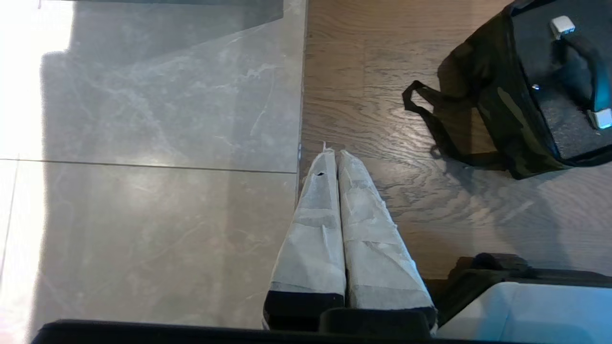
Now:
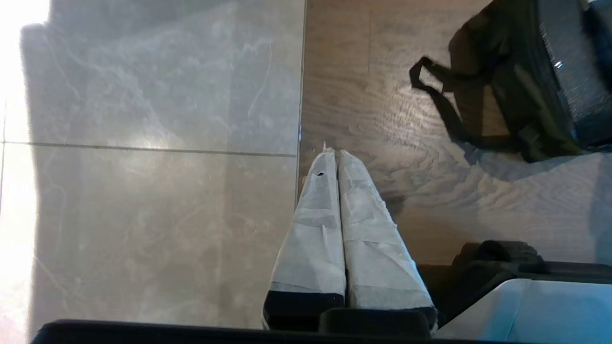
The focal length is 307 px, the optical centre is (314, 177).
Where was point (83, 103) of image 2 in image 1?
[95, 123]
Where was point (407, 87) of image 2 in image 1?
[400, 109]
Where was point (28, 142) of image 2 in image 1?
[41, 160]
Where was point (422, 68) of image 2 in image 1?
[414, 91]
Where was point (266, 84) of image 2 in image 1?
[268, 106]
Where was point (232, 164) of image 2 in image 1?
[235, 180]
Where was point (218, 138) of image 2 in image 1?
[222, 156]
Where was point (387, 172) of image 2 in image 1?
[382, 188]
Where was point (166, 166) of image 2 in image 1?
[172, 182]
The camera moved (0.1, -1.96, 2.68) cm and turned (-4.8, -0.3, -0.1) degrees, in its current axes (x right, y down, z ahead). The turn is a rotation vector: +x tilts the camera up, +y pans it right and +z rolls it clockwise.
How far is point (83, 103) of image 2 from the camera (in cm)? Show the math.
Match in image 1: (95, 123)
Lens distortion: too large to triangulate
Depth by eye ≈ 58.2 cm
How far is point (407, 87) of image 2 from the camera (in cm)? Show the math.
Match in image 1: (400, 109)
Lens distortion: small
Without the rotation = (400, 109) rotated by (4.8, 0.3, 0.1) degrees = (404, 81)
Shift in y = 81 − 87 = -6 px, too small to triangulate
Depth by eye ≈ 58.3 cm
